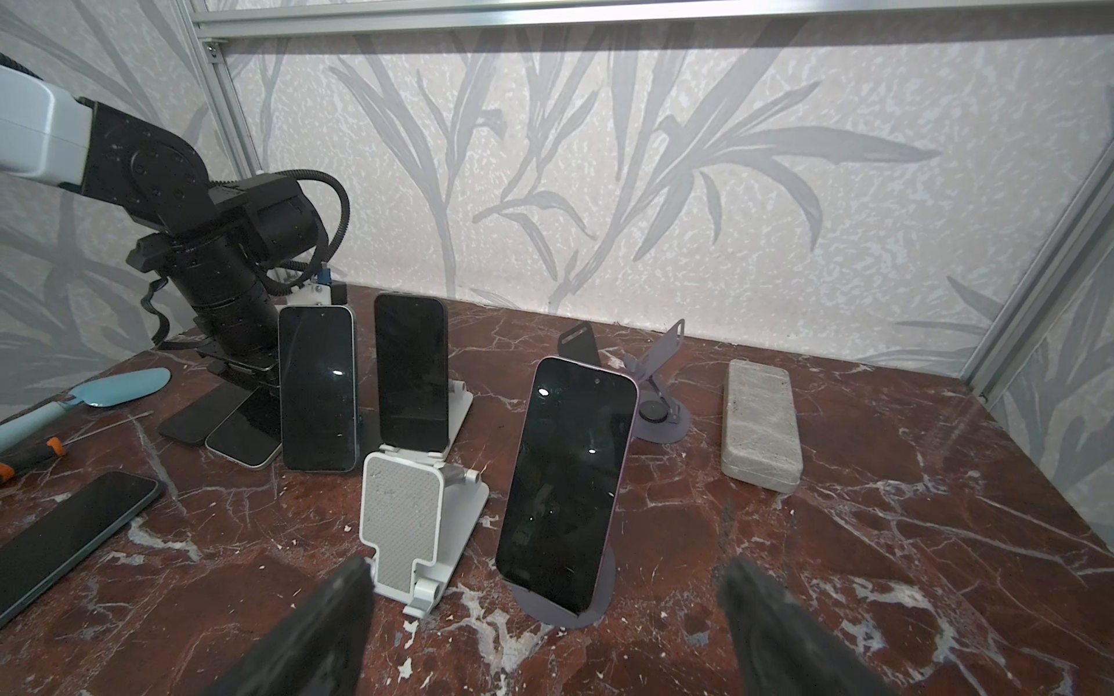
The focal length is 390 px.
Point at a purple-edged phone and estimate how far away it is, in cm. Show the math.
Location: (565, 483)
Endpoints: (540, 595), (591, 366)
Size in pixels = sqrt((591 - 540)^2 + (595 - 366)^2) = 235 px
Physical size ≈ 14.5 cm
Depth = focal length * physical size / size in pixels = 390 * 14.5 / 235 = 24.1 cm
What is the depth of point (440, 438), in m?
0.391
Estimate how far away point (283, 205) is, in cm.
36.7
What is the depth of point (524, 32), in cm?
51.9
